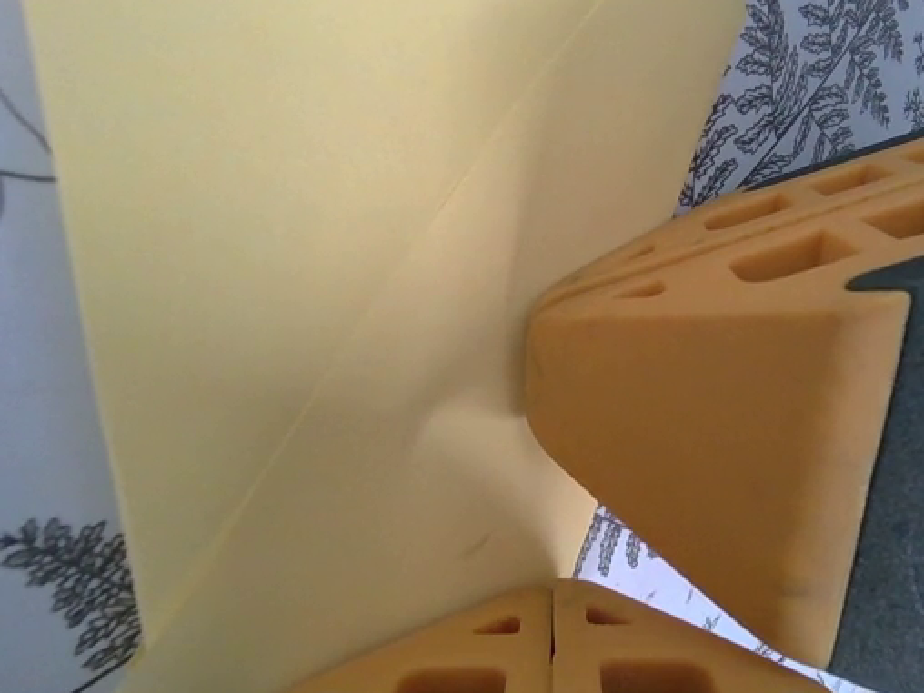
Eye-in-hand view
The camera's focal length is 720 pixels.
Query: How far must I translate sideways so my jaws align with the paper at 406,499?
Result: Maybe 1.6 cm left.
